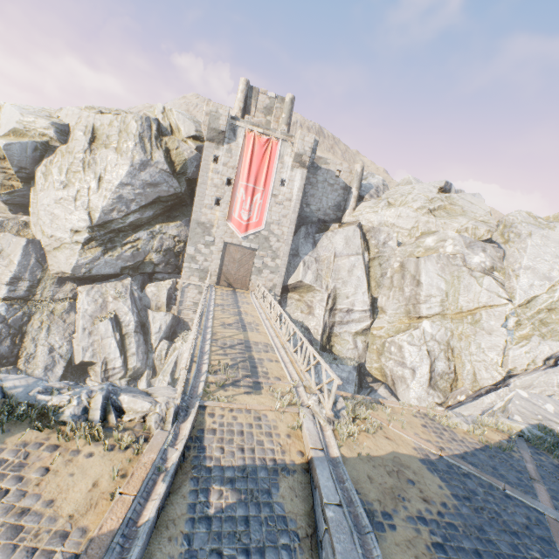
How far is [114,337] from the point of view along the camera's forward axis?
842 inches

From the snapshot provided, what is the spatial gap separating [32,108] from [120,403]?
32.3 m

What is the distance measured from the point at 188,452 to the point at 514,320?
20.7m

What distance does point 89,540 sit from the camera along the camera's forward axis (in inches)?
159

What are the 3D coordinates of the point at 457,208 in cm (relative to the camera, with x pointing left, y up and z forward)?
(-1730, 693, 2720)

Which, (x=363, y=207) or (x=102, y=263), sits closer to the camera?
(x=102, y=263)

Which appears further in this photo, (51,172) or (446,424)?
(51,172)

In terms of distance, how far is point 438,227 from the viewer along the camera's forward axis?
1010 inches

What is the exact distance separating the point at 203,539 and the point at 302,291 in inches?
886

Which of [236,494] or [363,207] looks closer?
[236,494]

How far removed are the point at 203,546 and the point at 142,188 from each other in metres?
24.1

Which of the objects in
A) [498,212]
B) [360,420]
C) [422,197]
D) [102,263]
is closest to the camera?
[360,420]

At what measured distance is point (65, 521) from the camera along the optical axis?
4.22m

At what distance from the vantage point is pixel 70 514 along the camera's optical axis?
4332 millimetres

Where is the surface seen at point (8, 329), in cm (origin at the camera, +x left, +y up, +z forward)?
(1891, -350, 1948)

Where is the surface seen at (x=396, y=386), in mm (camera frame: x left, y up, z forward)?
(-8735, -7955, 20781)

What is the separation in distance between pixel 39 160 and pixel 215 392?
2765 cm

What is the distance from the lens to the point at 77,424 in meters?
5.97

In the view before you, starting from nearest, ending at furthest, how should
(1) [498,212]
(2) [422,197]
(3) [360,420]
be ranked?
(3) [360,420], (2) [422,197], (1) [498,212]

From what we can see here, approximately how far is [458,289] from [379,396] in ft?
32.9

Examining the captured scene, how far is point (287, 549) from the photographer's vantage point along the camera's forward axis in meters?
5.02

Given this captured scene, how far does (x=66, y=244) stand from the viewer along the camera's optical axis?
865 inches

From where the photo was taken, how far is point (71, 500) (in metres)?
4.54
